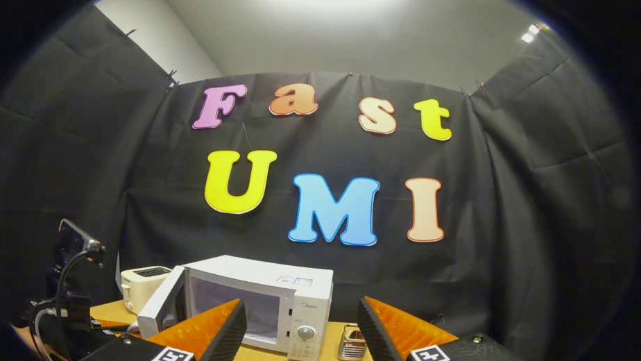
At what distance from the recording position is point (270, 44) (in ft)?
6.520

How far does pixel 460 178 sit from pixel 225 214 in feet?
3.554

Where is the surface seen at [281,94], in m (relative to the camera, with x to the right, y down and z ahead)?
(-0.191, -0.509, 1.066)

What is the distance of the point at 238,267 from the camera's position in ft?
1.937

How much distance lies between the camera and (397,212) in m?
0.863

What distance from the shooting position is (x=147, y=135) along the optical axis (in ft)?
3.335

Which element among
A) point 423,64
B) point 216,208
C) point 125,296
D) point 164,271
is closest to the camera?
point 125,296

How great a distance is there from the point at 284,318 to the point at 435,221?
0.733 m

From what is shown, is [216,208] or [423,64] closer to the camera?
[216,208]

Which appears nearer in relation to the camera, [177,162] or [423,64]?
[177,162]

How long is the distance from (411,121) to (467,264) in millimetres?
800

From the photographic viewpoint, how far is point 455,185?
0.899 metres

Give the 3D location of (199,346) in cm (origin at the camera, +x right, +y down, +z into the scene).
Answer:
(-5.7, 8.8, 6.6)

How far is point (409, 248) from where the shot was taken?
80.9 cm

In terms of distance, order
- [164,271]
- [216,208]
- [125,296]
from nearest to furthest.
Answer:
[125,296], [164,271], [216,208]

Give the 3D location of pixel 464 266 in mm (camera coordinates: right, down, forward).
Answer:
(641, 394, 756)

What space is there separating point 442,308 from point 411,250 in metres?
0.344

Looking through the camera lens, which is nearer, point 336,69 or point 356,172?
point 356,172

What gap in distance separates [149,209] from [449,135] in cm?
156.8

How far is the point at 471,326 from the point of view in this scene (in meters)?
0.622

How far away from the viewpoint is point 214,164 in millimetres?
931

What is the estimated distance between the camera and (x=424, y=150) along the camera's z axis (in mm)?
960

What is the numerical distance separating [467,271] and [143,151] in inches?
71.07
